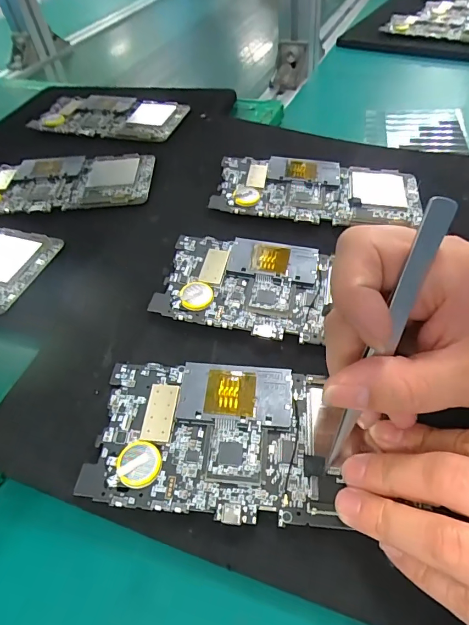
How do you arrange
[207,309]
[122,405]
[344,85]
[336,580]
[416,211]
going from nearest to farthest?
1. [336,580]
2. [122,405]
3. [207,309]
4. [416,211]
5. [344,85]

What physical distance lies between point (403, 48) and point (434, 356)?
52.8 cm

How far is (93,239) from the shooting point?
11.29 inches

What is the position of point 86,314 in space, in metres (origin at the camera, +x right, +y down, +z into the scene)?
(-0.091, 0.002, 0.247)

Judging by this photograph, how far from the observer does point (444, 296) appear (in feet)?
0.484

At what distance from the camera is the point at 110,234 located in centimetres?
29.0

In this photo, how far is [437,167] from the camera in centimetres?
33.9

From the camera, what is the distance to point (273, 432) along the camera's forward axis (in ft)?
0.651

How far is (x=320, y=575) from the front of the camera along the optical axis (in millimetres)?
166

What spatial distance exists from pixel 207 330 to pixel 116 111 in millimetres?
290

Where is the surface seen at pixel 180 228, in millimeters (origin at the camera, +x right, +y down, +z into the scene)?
(-39, -61, 293)

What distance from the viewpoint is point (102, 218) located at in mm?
303

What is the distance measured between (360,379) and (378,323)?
2.2 cm

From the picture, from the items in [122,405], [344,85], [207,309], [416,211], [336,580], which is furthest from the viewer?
[344,85]

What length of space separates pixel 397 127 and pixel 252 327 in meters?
0.333

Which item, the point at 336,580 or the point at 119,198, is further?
the point at 119,198

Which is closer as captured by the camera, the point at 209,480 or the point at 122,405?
the point at 209,480

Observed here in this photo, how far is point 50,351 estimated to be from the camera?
0.756ft

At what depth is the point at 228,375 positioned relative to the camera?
0.216 metres

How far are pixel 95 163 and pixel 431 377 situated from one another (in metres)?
0.314

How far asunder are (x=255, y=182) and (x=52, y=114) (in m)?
0.239

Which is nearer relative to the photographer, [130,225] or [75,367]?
[75,367]

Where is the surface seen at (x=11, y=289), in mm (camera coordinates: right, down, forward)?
(-142, -15, 258)
